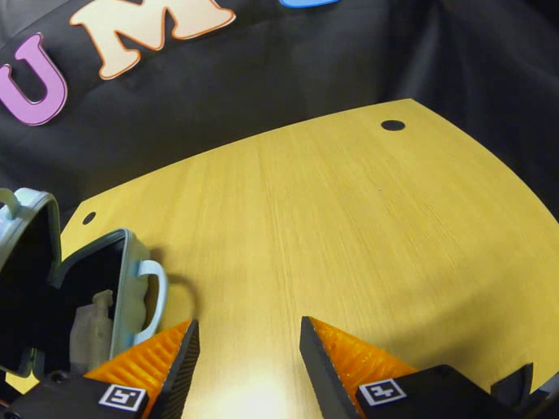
- camera to the yellow wooden table at 376,228 distance pls
- 35.9 cm
- Find the real distance, not the image one, between point 267,360 and the yellow wooden table at 376,228.
- 25.0 cm
- Does the gap between the lens and point 326,312 exceed 50 cm? Reply YES or NO.
- NO
- Depth to point 161,166, please.
- 73.2 cm
- how far apart point 326,312 and point 161,166
- 67.8 cm
- Point 271,302 — depth?
- 31.6 cm
